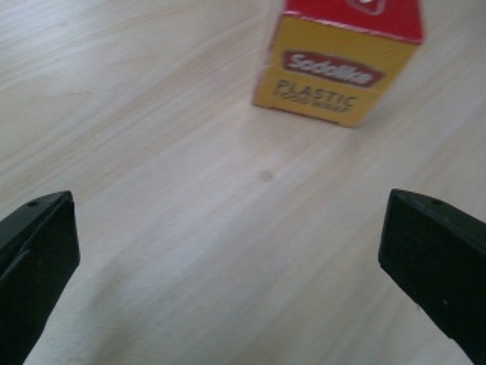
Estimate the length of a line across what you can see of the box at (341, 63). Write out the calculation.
Real size ≈ 5.1 cm
Opposite edges: (268, 63), (404, 63)
Apparent size = 404 − 268 = 136 px
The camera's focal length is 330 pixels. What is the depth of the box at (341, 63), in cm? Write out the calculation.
Depth = focal length × real size / apparent size = 330 × 5.1 / 136 = 12.4 cm
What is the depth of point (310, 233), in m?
0.136
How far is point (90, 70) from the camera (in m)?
0.167
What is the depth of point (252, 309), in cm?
12.1
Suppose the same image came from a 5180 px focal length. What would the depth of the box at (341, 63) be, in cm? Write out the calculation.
Depth = focal length × real size / apparent size = 5180 × 5.1 / 136 = 194.2 cm
